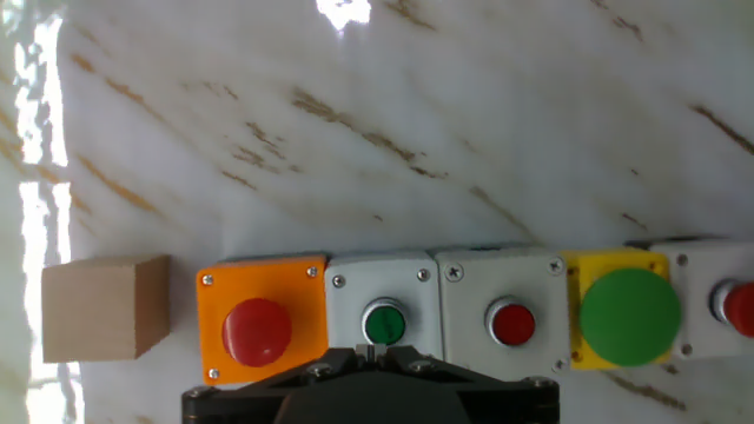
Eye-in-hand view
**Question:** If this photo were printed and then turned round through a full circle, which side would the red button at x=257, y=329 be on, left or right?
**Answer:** left

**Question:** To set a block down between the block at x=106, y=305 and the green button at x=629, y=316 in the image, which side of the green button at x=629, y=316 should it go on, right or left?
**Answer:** left

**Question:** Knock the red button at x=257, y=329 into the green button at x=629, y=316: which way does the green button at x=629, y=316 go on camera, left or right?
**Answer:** right

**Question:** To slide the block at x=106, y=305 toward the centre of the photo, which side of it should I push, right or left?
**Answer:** left

